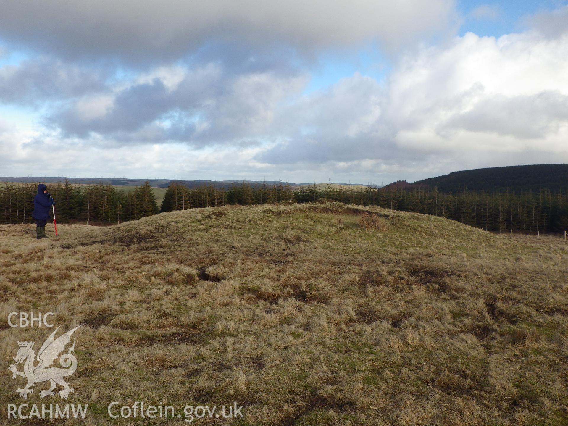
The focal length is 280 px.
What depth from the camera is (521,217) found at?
77.9 metres

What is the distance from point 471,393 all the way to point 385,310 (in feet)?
13.0

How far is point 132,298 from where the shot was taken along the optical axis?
366 inches

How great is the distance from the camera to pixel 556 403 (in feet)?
14.2

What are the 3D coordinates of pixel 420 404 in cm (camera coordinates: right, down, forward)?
(219, 307, 441)

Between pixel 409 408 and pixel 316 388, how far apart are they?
1.52 metres

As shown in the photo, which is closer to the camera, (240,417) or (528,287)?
(240,417)

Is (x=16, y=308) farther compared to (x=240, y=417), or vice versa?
(x=16, y=308)

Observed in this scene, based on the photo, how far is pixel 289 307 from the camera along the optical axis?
880 cm

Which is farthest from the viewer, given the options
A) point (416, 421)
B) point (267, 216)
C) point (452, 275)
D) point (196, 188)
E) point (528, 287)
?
point (196, 188)

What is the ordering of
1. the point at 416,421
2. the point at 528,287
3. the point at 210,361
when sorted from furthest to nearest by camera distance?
the point at 528,287, the point at 210,361, the point at 416,421

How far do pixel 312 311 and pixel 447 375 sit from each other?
4130 millimetres

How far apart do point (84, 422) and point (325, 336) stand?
196 inches

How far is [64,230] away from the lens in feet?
77.8

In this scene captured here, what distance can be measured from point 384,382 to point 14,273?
14.6 m

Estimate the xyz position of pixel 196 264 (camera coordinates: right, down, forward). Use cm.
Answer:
(-438, 260, 1381)

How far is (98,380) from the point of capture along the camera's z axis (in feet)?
16.4

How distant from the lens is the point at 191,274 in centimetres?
1205

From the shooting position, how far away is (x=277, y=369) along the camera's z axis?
18.1ft

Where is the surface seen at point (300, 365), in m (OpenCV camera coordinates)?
(0.34, 3.14, 5.67)

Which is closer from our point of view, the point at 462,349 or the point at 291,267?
the point at 462,349

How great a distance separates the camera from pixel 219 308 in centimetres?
888

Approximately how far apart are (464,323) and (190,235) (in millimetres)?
16672
